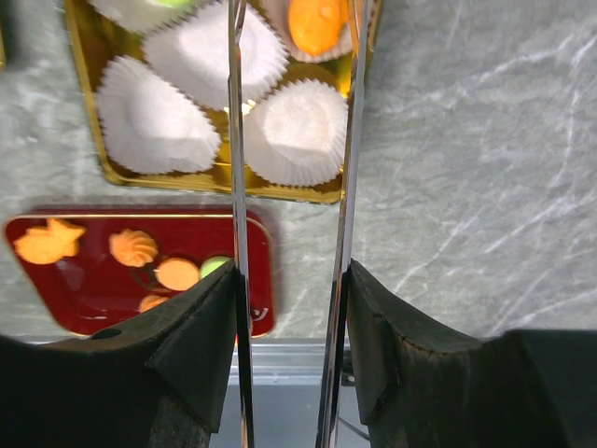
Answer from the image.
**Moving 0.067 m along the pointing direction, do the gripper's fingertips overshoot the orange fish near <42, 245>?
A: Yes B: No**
B: No

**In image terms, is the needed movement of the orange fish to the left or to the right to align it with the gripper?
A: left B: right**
B: right

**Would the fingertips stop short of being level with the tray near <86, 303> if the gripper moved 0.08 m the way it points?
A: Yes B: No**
A: Yes

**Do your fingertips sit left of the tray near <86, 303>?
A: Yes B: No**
B: No

